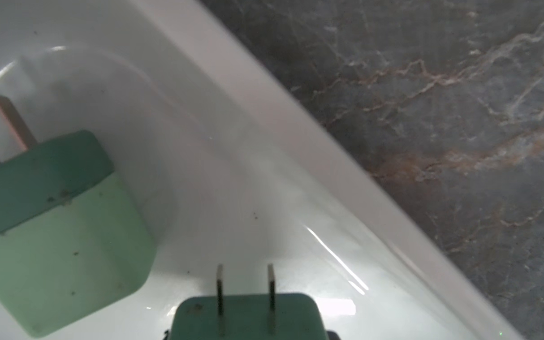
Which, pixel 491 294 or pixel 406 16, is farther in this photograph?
pixel 491 294

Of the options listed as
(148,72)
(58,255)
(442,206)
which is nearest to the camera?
(58,255)

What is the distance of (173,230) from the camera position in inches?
4.23

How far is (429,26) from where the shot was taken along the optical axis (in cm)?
11.4

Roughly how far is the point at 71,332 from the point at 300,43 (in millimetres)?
132

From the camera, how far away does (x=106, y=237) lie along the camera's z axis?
0.079 meters

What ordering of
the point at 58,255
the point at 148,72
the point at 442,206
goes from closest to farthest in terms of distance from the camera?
the point at 58,255 → the point at 148,72 → the point at 442,206

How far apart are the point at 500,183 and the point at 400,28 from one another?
72 millimetres

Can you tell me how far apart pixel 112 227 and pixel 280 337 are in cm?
5.3

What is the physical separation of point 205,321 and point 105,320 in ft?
0.201

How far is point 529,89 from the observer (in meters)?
0.125

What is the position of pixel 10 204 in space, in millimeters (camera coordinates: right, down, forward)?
(-69, 9, 72)

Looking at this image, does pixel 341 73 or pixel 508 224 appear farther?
pixel 508 224

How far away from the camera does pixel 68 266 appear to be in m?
0.077

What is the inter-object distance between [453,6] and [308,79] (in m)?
0.055

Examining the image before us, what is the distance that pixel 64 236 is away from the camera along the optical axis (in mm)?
76

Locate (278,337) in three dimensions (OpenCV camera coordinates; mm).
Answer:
(1, 39, 72)

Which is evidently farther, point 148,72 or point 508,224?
point 508,224

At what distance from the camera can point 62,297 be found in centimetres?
7.8

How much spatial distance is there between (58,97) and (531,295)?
20.7 centimetres

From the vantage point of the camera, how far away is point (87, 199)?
0.250ft

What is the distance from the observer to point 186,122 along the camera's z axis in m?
0.103

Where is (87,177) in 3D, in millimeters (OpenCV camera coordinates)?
(-50, 2, 77)
